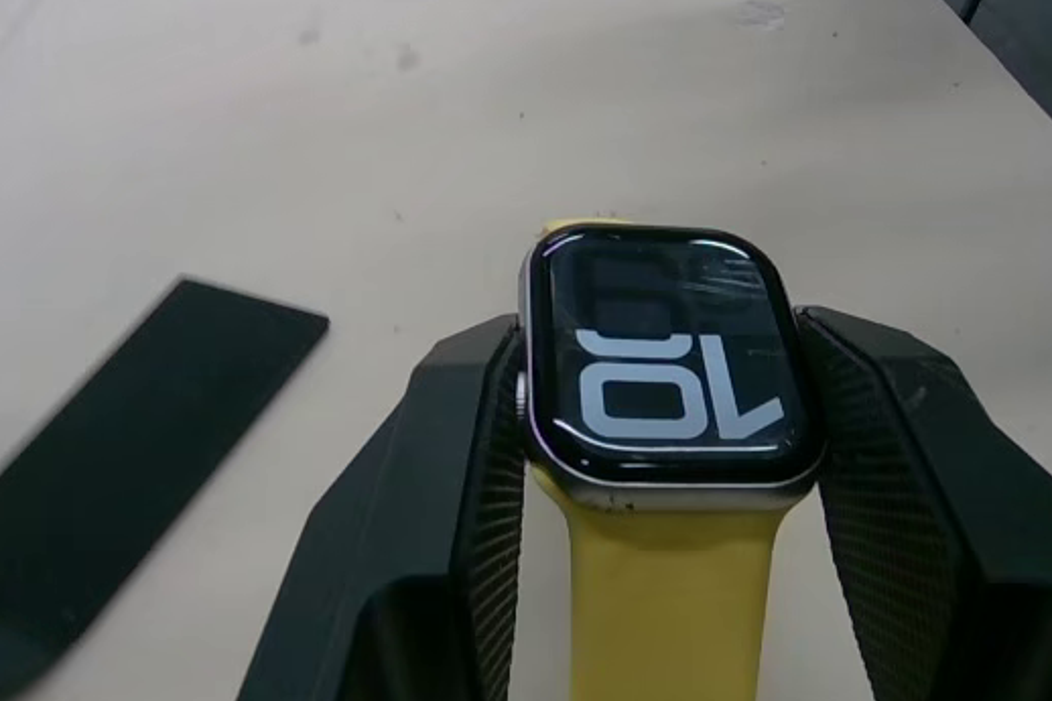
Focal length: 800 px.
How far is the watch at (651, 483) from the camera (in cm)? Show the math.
Actual span: about 2.9 cm
Edges: (539, 483), (813, 483)
Span in pixels = 813 - 539 = 274 px
Depth = focal length * actual span / span in pixels = 800 * 2.9 / 274 = 8.5 cm
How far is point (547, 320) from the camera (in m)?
0.095
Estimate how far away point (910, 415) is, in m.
0.073
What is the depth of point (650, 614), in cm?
8.7
